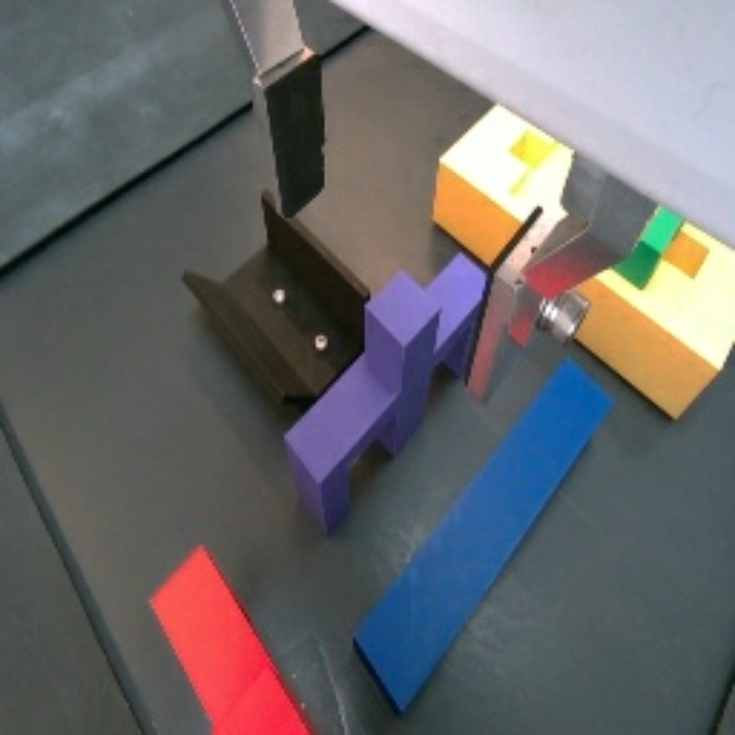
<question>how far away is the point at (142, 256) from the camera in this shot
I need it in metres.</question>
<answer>0.405 metres</answer>
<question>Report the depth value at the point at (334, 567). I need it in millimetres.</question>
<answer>288 millimetres</answer>
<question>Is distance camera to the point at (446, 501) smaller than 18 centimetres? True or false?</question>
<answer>false</answer>
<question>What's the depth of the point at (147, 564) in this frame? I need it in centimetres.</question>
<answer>28.9 centimetres</answer>
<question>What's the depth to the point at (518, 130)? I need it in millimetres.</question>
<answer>393 millimetres</answer>
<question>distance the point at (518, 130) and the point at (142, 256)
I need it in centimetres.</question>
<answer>34.7 centimetres</answer>
